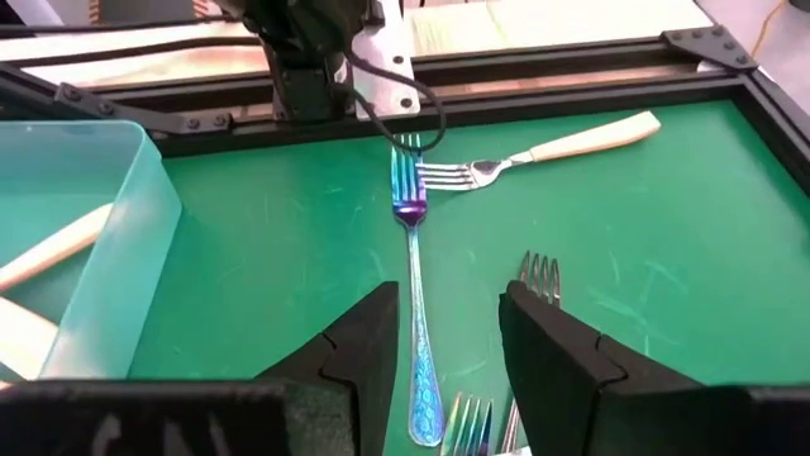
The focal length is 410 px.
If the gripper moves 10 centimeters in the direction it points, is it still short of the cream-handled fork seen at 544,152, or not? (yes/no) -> yes
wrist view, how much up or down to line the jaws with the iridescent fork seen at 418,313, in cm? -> down by 8.5 centimeters
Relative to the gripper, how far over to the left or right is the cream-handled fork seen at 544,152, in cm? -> right by 9.5 centimeters
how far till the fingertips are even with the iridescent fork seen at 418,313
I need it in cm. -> 13.0 centimeters
